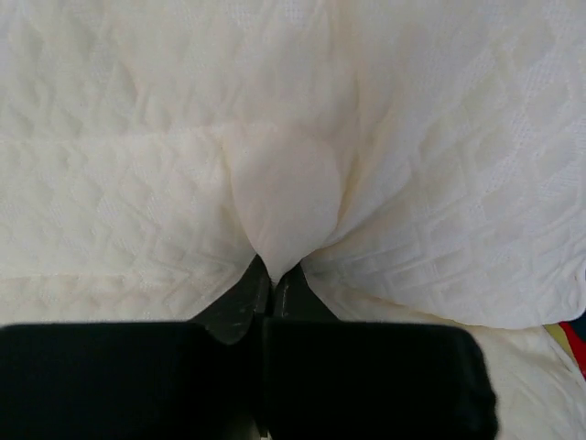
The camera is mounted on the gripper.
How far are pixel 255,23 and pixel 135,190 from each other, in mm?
about 75 mm
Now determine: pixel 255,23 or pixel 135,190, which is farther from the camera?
pixel 135,190
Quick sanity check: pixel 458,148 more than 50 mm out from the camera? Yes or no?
yes
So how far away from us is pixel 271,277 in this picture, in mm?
about 114 mm
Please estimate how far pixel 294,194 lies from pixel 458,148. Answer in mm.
about 57 mm
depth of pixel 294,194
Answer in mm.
about 127 mm
